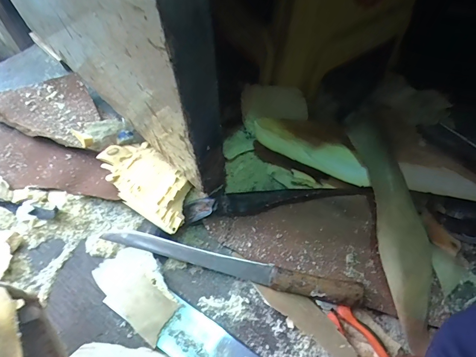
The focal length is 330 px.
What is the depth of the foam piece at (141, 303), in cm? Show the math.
Edges: (104, 259), (168, 320)
Actual size ~ 14.2 cm
Apparent size = sqrt((168 - 104)**2 + (320 - 259)**2) = 88 px
Distance = focal length * actual size / apparent size = 330 * 14.2 / 88 = 53.2 cm
